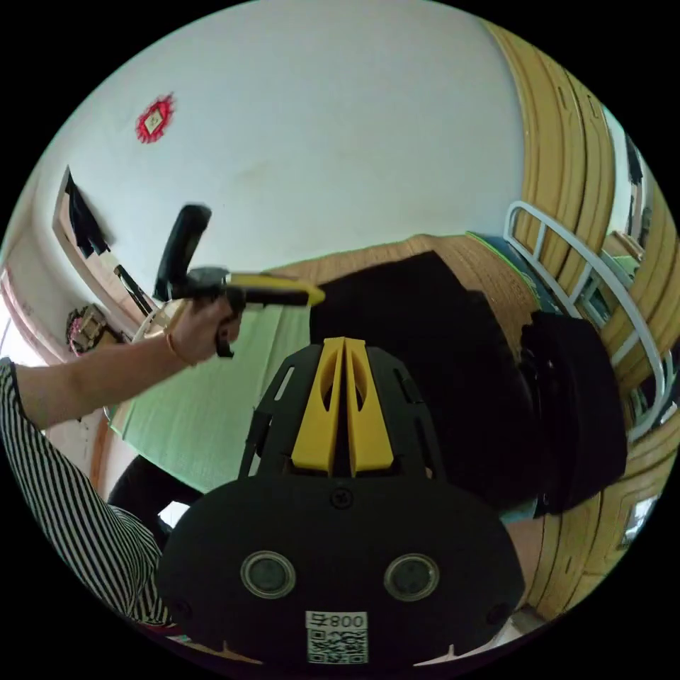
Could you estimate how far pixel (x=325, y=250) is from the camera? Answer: ~80.6 cm.
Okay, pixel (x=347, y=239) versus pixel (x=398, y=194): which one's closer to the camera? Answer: Pixel (x=398, y=194).
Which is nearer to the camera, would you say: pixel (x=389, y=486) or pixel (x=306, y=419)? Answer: Pixel (x=389, y=486).
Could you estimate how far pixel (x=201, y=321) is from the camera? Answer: ~20.5 cm.
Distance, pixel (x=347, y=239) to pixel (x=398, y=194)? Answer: ~27.8 cm.
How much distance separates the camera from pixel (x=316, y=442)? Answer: ~6.5 cm.
